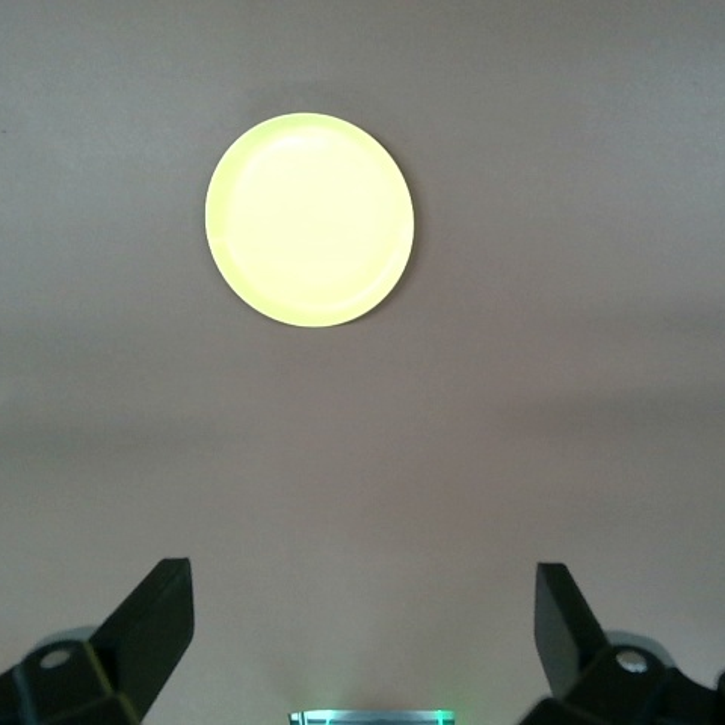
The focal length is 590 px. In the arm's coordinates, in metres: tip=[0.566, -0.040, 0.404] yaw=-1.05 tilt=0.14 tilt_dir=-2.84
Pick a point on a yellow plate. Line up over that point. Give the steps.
Yellow plate: pixel (308, 203)
Going straight down, the gripper lands at: (405, 321)
Error right in the image ~ -0.085 m
Error up in the image ~ 0.110 m
Image right, in the arm's axes = (cos(yaw), sin(yaw)) = (cos(-1.05), sin(-1.05)) = (0.498, -0.867)
Image up, in the arm's axes = (-sin(yaw), cos(yaw)) = (0.867, 0.498)
Move = error right * image right + error up * image up = -0.085 * (0.498, -0.867) + 0.110 * (0.867, 0.498) = (0.053, 0.128) m
Target = tip + move = (0.566, -0.040) + (0.053, 0.128) = (0.619, 0.088) m
Distance to move = sqrt(0.053**2 + 0.128**2) = 0.139 m
Lined up to begin with (within 0.02 m)? 0.139 >= 0.02, so no
